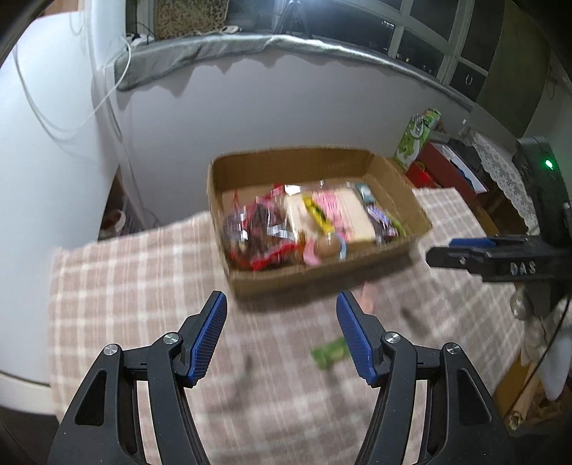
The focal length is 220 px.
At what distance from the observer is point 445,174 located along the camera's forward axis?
665mm

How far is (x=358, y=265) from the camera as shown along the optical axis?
0.238 m

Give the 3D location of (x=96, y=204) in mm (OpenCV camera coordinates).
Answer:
(-445, -81, 385)

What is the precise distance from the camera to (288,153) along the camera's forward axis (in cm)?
28.9

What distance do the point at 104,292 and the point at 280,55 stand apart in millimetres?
641

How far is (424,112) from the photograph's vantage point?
0.698 meters

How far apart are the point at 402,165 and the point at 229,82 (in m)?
0.804

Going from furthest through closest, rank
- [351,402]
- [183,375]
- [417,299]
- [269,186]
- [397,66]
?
[397,66] > [269,186] > [417,299] > [351,402] > [183,375]

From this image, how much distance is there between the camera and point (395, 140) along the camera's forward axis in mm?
815

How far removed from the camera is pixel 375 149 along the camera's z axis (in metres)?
0.835

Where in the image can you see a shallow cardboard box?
[315, 282]

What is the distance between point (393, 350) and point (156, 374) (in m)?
0.085

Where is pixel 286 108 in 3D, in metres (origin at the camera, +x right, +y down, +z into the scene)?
(0.014, -0.392, 0.589)

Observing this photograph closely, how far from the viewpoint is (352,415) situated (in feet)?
0.526

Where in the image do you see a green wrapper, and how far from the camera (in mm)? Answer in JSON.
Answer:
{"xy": [330, 353], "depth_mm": 199}

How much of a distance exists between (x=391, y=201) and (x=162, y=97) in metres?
0.593

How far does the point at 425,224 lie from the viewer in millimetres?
245

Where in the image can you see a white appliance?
(43,178)

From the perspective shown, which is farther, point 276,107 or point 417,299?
point 276,107

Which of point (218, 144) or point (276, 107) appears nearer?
point (276, 107)
